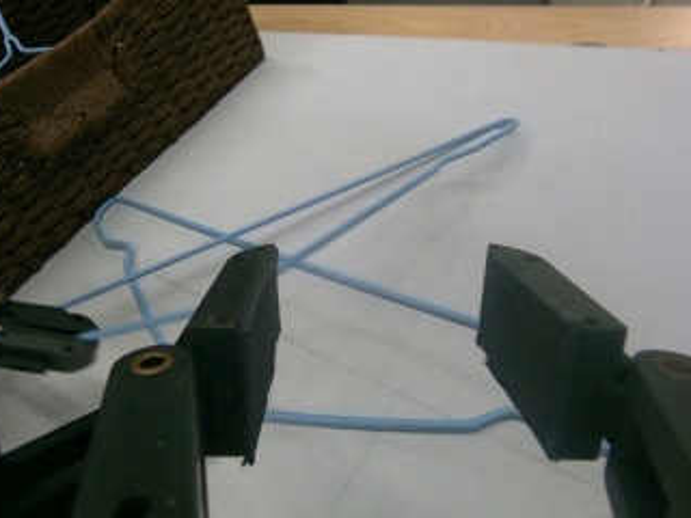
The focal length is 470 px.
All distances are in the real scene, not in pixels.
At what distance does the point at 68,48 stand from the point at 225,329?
1.098 ft

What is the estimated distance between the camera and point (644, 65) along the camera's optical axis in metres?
0.318

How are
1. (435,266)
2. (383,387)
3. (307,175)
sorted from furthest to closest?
(307,175), (435,266), (383,387)

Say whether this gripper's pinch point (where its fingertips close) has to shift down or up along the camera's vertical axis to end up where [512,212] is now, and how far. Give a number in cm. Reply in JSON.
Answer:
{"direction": "up", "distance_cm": 3.3}

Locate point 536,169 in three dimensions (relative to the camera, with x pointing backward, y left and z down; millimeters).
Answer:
(-284, -115, -54)

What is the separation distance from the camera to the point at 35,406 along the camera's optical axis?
0.872ft

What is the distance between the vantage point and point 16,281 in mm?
331

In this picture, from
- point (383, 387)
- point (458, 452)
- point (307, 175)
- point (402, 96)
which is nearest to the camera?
point (458, 452)

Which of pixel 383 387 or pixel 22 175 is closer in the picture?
pixel 383 387

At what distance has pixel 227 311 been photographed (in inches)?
3.07

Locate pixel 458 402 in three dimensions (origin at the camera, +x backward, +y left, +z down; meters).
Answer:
(-0.209, -0.050, 0.064)

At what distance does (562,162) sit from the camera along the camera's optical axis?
0.925 ft

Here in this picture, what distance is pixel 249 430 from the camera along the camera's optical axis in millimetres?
78

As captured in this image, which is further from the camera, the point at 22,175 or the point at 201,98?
the point at 201,98

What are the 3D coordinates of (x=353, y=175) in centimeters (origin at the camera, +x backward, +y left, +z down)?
(-32.1, -0.5, -5.7)

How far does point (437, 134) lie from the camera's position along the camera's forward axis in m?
0.327

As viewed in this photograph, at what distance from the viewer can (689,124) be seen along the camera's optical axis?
27.6cm

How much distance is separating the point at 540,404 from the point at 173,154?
379 millimetres

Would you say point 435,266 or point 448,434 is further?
point 435,266

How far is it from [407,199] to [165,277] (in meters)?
0.165

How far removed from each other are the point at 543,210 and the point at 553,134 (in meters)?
0.066

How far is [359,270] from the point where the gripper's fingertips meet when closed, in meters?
0.157

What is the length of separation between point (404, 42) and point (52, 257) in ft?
1.117

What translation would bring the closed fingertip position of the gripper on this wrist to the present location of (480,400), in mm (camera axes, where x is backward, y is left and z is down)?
(-95, -52, 56)

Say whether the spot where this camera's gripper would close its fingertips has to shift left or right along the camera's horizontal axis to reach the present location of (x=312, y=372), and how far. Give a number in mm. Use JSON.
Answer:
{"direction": "left", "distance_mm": 24}

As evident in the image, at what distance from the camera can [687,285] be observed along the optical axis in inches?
8.50

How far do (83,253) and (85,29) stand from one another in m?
0.158
